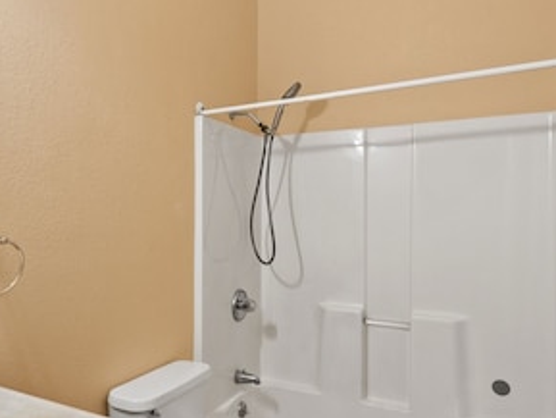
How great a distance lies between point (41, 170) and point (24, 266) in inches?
11.6

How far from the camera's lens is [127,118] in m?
1.78

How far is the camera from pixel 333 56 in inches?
112

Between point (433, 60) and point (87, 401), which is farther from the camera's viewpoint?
point (433, 60)

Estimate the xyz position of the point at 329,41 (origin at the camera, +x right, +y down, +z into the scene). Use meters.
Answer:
(0.26, -0.94, 2.85)

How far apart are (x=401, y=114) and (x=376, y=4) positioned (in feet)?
2.04

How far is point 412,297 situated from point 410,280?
0.28ft

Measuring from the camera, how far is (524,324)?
2.43m

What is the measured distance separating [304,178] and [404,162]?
1.71 feet

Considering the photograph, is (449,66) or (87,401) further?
(449,66)

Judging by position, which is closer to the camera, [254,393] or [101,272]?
[101,272]

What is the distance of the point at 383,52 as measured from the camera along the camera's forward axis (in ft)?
9.04

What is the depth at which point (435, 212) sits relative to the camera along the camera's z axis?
256 cm

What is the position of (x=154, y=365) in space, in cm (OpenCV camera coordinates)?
(-51, 63, 190)

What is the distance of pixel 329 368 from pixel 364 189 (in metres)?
0.97

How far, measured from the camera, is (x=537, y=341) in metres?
2.41

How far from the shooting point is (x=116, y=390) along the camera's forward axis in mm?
1626

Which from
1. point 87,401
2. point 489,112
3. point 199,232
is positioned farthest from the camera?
point 489,112

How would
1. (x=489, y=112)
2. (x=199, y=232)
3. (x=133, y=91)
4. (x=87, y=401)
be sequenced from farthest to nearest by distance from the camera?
(x=489, y=112) → (x=199, y=232) → (x=133, y=91) → (x=87, y=401)

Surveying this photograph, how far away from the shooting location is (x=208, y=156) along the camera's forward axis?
89.1 inches

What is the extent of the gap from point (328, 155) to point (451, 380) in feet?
4.18

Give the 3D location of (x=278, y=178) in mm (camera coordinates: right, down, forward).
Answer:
(-29, -173, 2839)

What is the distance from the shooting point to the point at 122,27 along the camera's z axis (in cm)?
177
